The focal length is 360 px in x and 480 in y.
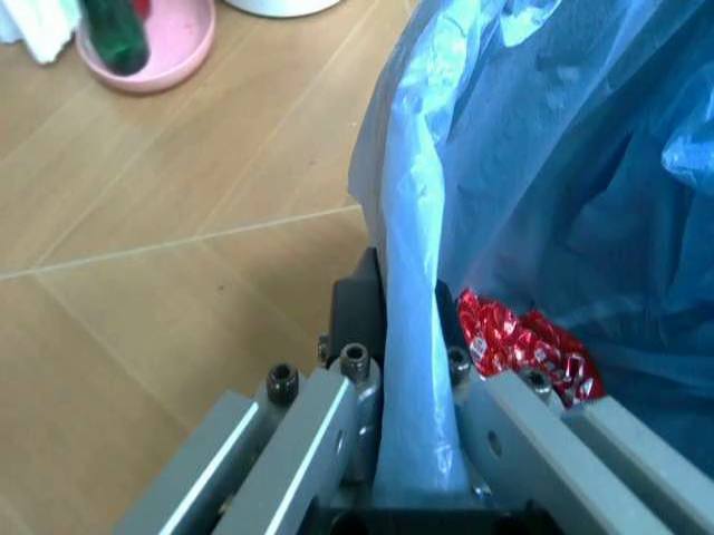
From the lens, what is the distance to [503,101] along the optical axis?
168 mm

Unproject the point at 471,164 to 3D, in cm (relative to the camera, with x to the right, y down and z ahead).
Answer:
(6.1, -4.1, 18.9)

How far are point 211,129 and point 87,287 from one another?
0.762 ft

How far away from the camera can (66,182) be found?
0.495 metres

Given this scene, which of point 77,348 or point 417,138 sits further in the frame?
point 77,348

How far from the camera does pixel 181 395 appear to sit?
1.353 feet

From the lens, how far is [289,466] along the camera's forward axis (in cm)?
6.6

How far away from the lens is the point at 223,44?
24.26 inches

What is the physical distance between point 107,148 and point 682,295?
0.639m

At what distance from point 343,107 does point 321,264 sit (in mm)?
218

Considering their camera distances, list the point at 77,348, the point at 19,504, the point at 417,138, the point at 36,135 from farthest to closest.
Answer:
the point at 36,135 → the point at 77,348 → the point at 19,504 → the point at 417,138

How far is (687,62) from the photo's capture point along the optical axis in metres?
0.152

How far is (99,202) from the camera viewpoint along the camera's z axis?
48.8 cm

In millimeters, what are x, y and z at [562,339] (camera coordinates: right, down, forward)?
(136, 34, 235)

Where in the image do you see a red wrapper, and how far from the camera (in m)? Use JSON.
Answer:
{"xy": [523, 348], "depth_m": 0.236}

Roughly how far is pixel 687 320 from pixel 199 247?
478 mm

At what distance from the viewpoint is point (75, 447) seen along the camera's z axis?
15.09 inches

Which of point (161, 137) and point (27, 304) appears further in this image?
point (161, 137)
